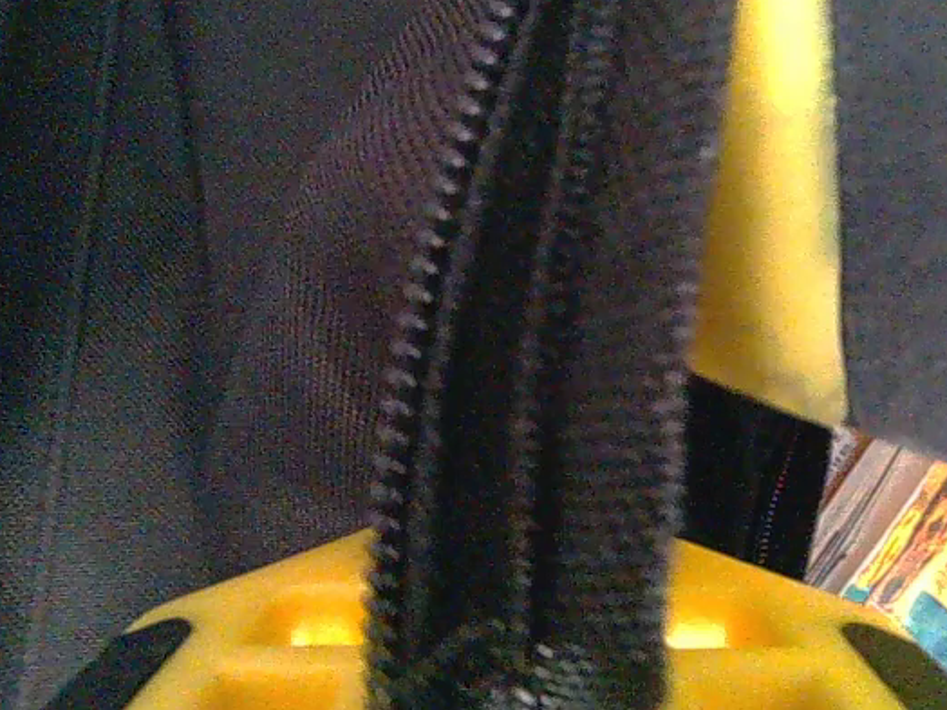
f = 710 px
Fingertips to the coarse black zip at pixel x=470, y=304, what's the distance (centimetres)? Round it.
Approximately 5 centimetres
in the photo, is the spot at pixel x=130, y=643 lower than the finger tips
Yes
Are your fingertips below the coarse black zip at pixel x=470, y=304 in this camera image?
Yes
